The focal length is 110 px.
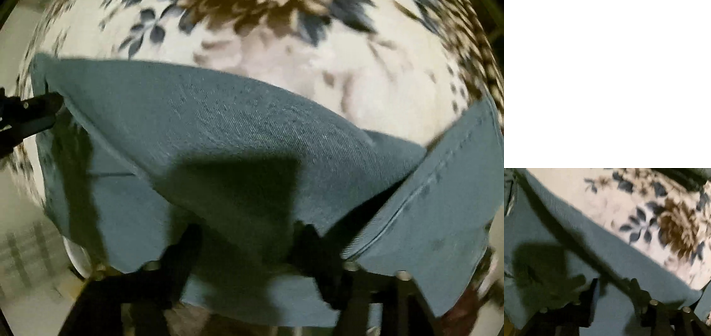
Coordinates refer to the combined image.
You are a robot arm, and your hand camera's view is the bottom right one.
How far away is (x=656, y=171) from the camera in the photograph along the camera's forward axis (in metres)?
0.20

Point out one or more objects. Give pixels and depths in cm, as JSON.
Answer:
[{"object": "floral blanket", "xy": [649, 210], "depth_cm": 20.5}]

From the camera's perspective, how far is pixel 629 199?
0.646 ft

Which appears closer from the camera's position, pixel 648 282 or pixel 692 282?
pixel 648 282

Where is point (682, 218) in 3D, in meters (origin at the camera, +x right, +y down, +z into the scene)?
(0.189, -0.086, 0.222)

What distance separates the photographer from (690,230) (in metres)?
0.23

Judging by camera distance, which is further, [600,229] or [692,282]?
[692,282]

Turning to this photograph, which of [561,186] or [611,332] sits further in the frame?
[611,332]

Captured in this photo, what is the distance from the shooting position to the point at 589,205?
185 millimetres

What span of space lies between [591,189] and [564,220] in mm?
78

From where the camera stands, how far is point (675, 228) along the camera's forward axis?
219 millimetres

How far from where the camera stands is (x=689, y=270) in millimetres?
236

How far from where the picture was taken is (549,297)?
169 mm

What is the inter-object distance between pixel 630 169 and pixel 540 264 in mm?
267

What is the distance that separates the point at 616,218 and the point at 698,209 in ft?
0.88

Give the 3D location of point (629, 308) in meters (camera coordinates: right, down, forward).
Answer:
(0.043, 0.117, 0.202)

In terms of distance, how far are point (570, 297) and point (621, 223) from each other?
163 mm

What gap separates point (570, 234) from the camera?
6.91 inches
